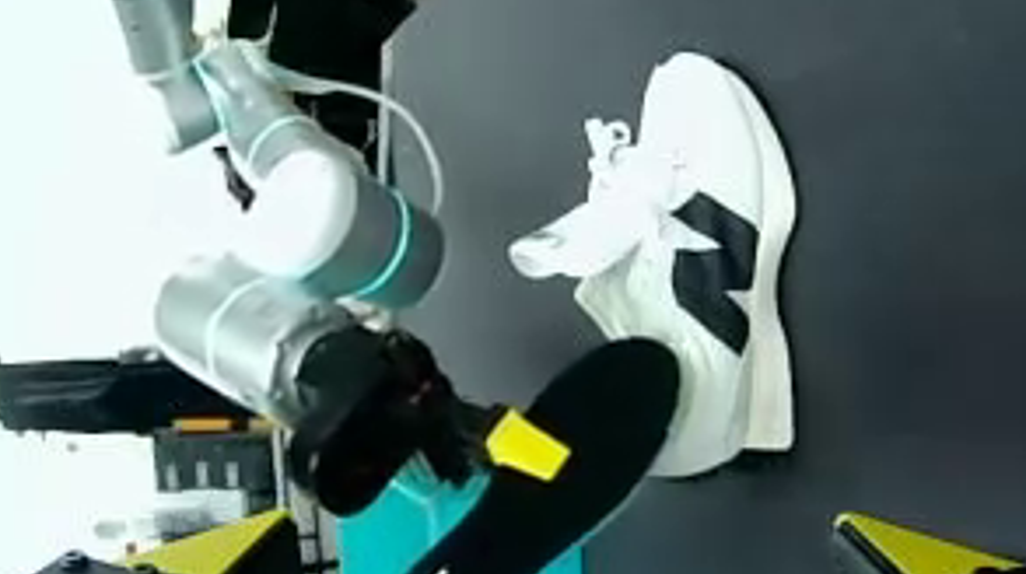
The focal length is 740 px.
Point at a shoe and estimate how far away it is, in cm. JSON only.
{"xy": [698, 246], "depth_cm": 45.9}
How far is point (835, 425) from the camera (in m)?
0.437
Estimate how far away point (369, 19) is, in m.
2.615
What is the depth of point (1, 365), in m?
1.950
